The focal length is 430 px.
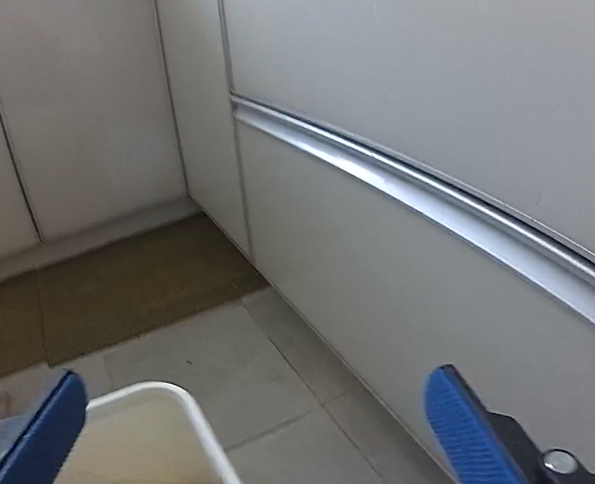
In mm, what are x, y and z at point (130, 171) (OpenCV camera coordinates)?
(-403, -175, 990)

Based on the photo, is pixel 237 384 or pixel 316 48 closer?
pixel 316 48

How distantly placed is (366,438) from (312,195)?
35.4cm

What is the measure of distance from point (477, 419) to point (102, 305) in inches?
35.58

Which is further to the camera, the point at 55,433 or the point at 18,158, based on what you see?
the point at 18,158

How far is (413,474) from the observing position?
518 mm

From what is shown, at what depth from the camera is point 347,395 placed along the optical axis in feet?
2.133

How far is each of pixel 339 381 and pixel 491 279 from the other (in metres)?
0.420

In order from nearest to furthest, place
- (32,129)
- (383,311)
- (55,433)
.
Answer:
(55,433), (383,311), (32,129)

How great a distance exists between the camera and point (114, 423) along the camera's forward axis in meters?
0.343

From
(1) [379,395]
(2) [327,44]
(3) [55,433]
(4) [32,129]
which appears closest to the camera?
(3) [55,433]

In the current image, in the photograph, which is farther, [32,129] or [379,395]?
[32,129]

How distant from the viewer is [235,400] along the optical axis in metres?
0.647

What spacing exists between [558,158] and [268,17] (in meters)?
0.381

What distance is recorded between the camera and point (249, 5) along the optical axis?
1.636ft

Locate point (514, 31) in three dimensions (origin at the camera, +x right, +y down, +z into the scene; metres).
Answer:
(0.139, -0.132, 0.225)

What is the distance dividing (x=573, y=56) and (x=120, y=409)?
435 millimetres

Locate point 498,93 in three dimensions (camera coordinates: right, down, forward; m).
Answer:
(0.136, -0.099, 0.255)

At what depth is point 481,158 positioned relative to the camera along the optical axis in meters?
0.289

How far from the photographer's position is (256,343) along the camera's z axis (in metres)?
0.757

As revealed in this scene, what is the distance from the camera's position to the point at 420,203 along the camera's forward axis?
36.2cm

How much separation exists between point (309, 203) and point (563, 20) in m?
0.389

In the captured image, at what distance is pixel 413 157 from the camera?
351 millimetres
